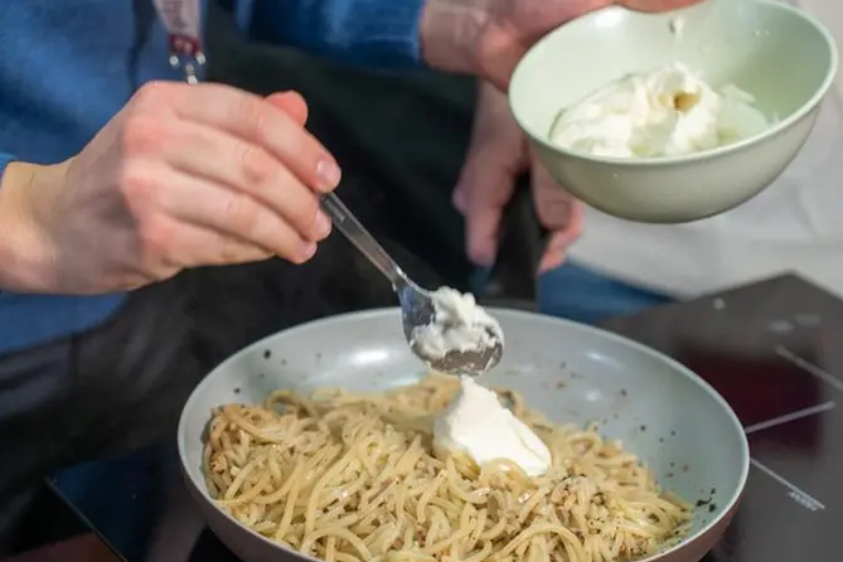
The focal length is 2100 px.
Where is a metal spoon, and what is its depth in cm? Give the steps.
Location: (411, 298)
Edges: (321, 195), (479, 374)
Size in the image = sqrt((479 - 321)^2 + (374 - 195)^2) = 239 px
True size: about 10.8 cm
Distance = focal length * true size / size in the image = 2100 * 10.8 / 239 = 94.9 cm
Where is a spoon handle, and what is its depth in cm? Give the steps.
Location: (361, 238)
Edges: (321, 195), (403, 284)
Size in the image = sqrt((403 - 321)^2 + (284 - 195)^2) = 121 px
True size: about 5.3 cm
Distance = focal length * true size / size in the image = 2100 * 5.3 / 121 = 92.0 cm
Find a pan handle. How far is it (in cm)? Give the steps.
Location: (518, 250)
Edges: (509, 300), (529, 177)
Size in the image = sqrt((529 - 509)^2 + (300 - 177)^2) = 125 px
True size: about 6.8 cm
Distance = focal length * true size / size in the image = 2100 * 6.8 / 125 = 114.2 cm
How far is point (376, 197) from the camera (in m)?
1.394
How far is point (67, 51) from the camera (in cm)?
105.6
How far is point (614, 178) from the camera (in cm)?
91.7
